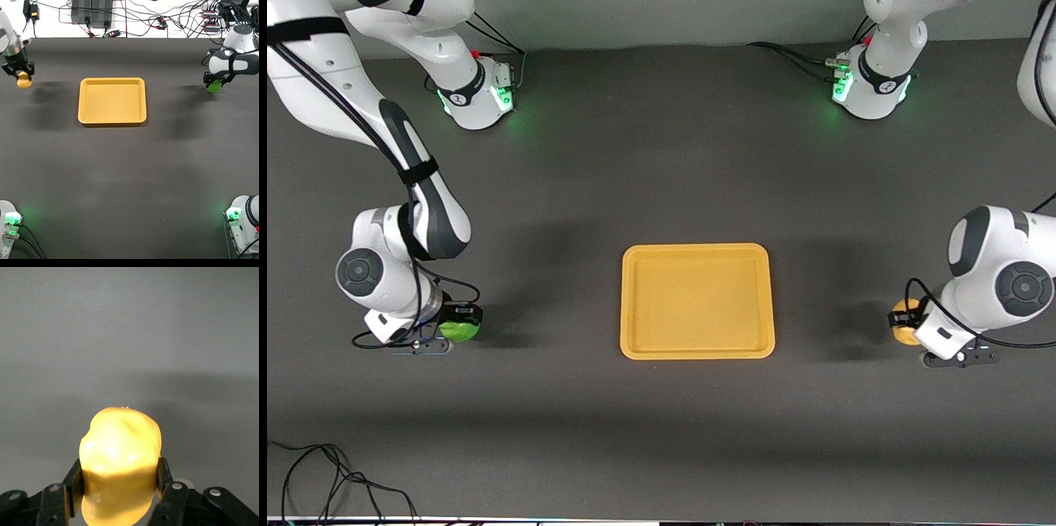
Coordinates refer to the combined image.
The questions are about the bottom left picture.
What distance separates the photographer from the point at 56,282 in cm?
23.1

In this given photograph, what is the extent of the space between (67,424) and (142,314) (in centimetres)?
16.2

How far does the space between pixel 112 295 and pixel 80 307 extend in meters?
0.038

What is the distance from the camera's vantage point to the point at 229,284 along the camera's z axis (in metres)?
0.214

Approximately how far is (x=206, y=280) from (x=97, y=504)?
9.09 inches

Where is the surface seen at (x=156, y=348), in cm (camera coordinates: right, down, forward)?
(3.0, -5.5, 23.7)

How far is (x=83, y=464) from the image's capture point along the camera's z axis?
0.138 meters

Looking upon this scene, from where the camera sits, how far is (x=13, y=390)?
26.7 centimetres

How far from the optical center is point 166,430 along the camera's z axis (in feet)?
0.850

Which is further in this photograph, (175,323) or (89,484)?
(175,323)

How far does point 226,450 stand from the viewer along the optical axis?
0.845ft

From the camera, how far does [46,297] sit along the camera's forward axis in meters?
0.236

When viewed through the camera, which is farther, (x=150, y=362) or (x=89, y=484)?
(x=150, y=362)

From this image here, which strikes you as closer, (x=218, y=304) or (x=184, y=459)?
(x=218, y=304)

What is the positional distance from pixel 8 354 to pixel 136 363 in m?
0.156

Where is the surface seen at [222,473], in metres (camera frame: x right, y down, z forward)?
(0.121, 0.100, 0.266)

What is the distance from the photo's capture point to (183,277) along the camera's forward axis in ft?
0.712
